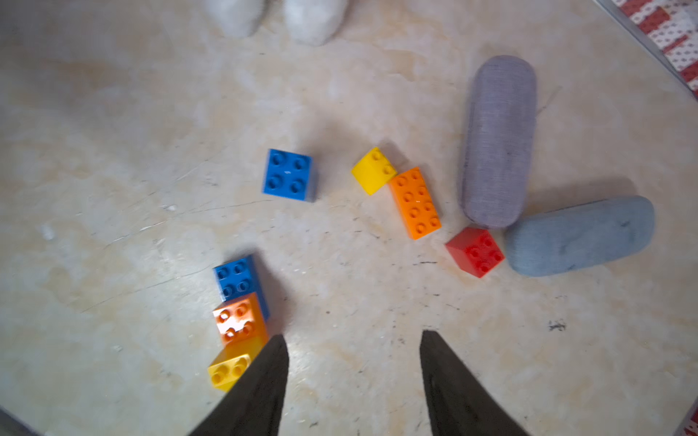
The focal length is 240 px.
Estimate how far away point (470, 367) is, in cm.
27.6
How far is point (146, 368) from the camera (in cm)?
25.0
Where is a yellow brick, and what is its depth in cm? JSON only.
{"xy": [373, 170], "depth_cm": 23.6}
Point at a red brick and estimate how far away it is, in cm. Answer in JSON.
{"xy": [475, 251], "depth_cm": 23.5}
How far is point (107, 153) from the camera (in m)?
0.24
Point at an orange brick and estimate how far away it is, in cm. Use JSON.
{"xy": [415, 202], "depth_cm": 25.0}
